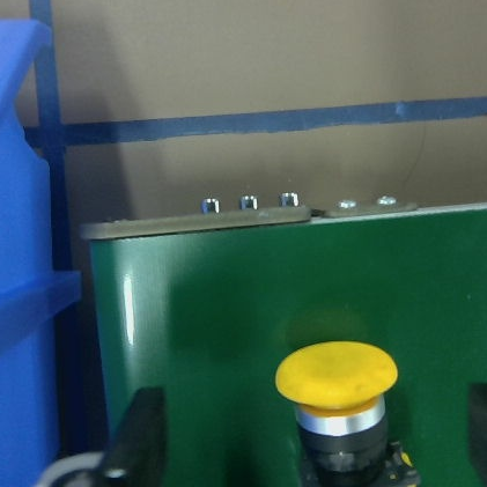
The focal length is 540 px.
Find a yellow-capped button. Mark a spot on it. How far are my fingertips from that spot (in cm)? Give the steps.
Where the fingertips would meet: pixel (313, 403), depth ~ 16.0 cm
Yellow-capped button: pixel (339, 374), depth ~ 17.7 cm
Forward = object depth - fingertip depth = 17.7 - 16.0 = 1.7 cm
Right of the fingertips ~ 1.0 cm
Down from the fingertips ~ -0.4 cm
Distance = sqrt(forward**2 + right**2 + down**2) = sqrt(1.7**2 + 1.0**2 + (-0.4)**2) = 2.0 cm
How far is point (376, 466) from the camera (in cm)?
17.8
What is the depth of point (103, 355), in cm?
18.8
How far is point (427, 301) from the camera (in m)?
0.193
